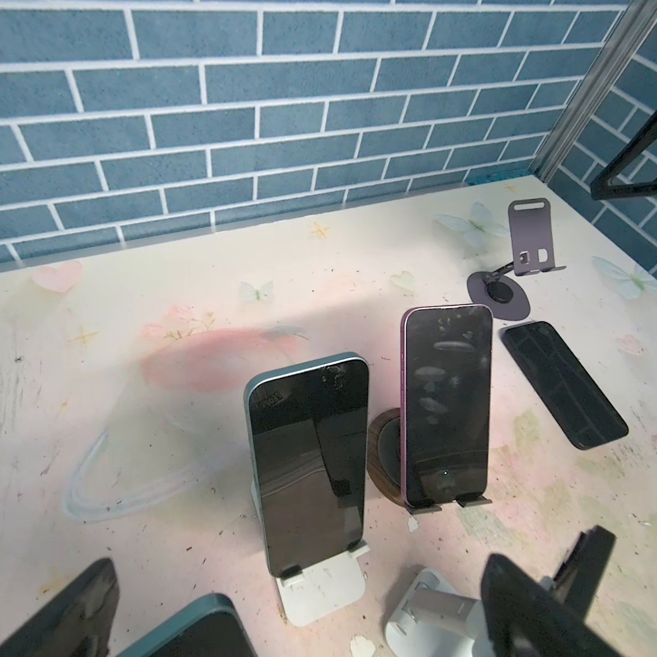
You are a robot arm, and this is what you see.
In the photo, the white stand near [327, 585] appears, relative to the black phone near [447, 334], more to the left.
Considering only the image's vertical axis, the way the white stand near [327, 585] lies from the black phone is down.
